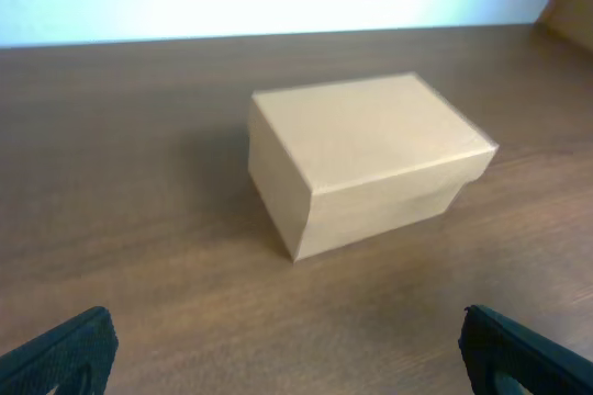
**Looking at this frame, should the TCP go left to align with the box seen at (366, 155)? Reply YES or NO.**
NO.

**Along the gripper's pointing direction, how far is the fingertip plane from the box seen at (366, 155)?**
8.3 in.

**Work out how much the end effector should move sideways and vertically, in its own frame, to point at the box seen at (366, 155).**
Right: 2.4 in and down: 1.0 in.

